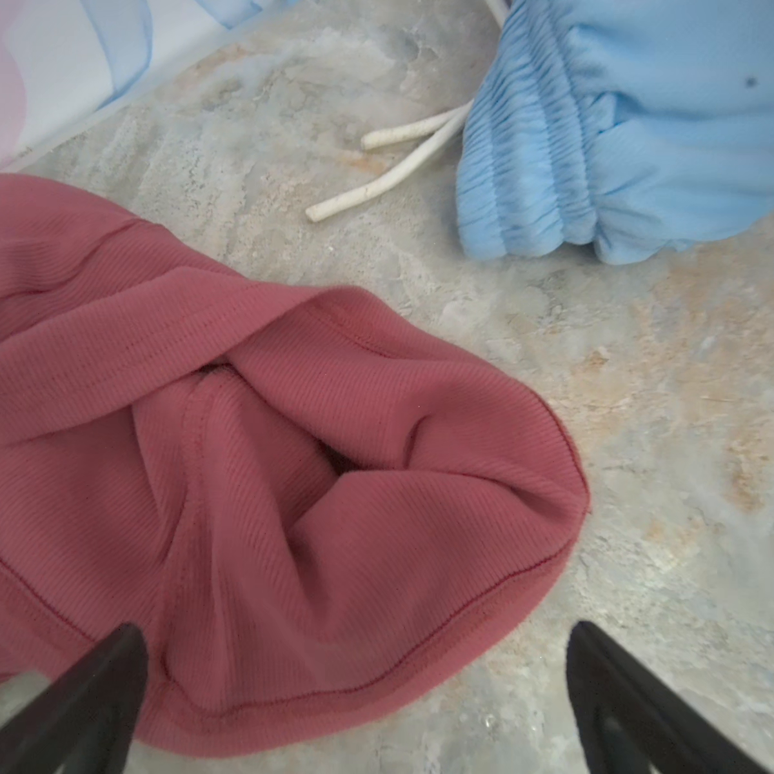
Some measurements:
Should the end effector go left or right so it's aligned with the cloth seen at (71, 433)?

left

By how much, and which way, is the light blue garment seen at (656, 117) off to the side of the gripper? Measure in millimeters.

right: 93 millimeters

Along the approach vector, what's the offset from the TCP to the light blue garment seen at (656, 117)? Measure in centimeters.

9.1 centimeters

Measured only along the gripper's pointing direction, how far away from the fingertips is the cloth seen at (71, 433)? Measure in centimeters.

6.6 centimeters

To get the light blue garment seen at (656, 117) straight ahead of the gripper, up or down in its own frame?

up

